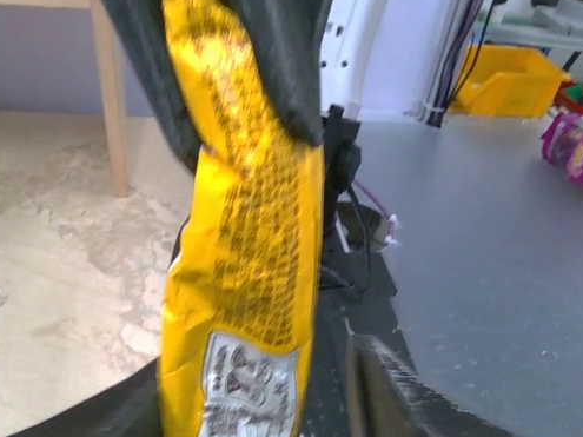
<question>how far the yellow packet seen at x=244, y=270 from gripper fingers
(in cm) Digits only.</question>
<answer>5.8</answer>
